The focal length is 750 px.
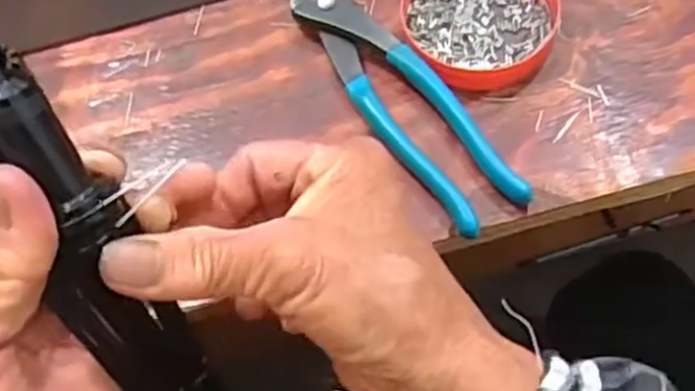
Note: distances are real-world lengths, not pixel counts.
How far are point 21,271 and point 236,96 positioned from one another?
7.43 inches

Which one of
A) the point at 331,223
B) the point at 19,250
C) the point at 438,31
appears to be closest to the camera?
the point at 19,250

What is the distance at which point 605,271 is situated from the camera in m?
0.564

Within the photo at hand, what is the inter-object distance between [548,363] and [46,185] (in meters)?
0.169

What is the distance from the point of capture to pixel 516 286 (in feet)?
3.744

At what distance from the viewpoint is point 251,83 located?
1.292 ft

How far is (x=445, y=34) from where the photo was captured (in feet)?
1.268

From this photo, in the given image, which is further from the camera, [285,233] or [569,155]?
[569,155]

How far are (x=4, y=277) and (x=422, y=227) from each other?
0.587ft

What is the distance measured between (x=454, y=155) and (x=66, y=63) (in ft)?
0.698

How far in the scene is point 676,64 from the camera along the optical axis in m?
0.368

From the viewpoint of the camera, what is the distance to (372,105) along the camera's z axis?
14.37 inches

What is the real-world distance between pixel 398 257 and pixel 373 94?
0.148 metres

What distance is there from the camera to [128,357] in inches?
10.55

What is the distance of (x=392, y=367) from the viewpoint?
23.5cm

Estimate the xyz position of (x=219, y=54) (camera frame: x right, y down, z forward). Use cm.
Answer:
(-6.7, -7.5, 40.7)

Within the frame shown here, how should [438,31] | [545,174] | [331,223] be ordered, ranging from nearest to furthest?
[331,223] → [545,174] → [438,31]

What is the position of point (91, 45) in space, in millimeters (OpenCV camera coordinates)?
(-137, -81, 418)

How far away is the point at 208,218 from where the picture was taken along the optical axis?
0.277m

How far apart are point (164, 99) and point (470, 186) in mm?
165

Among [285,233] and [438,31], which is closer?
[285,233]

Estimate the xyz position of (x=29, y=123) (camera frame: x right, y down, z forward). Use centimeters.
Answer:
(-8.9, -2.0, 21.9)

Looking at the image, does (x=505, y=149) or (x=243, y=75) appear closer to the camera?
(x=505, y=149)
